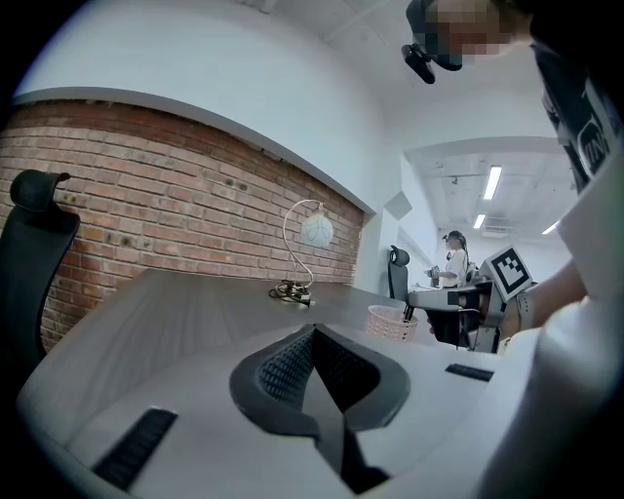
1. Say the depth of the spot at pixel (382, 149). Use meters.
1.265
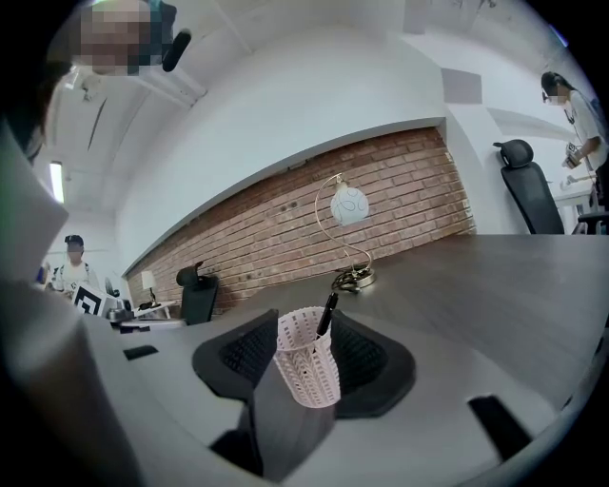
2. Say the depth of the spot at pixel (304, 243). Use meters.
0.838
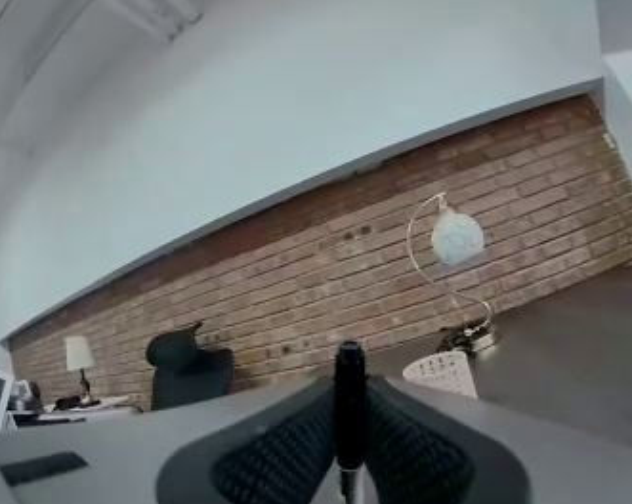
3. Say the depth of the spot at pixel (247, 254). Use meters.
1.278
